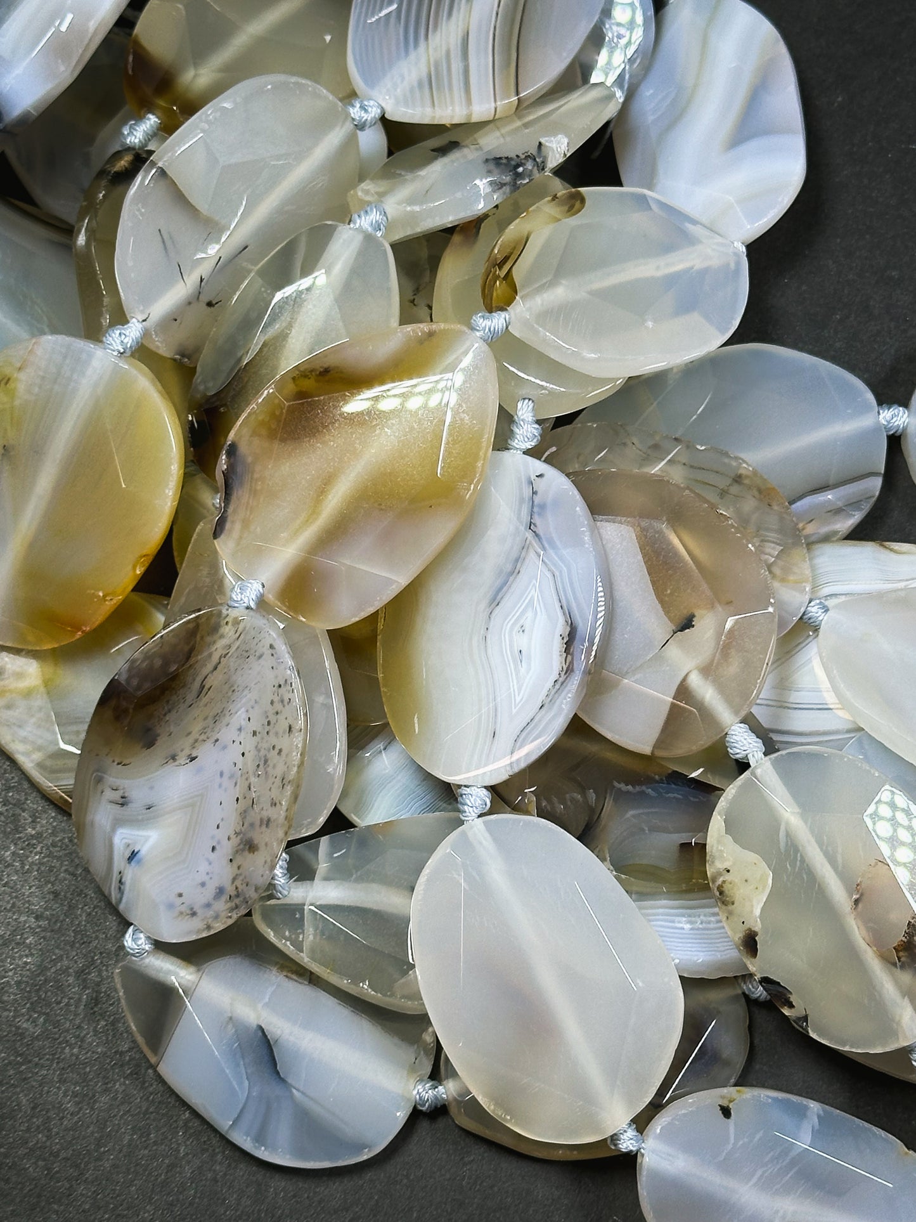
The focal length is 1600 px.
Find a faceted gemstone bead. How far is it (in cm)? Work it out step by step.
Location: (193, 772)
Edges: (151, 936), (232, 609)
Size in the image = √((232 − 151)² + (936 − 609)²) = 337 px
Actual size ≈ 3.8 cm
Depth = focal length × actual size ÷ size in the image = 1600 × 3.8 ÷ 337 = 18.0 cm
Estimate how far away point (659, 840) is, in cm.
19.4
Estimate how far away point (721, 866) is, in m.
0.184
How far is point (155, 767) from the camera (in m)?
0.180
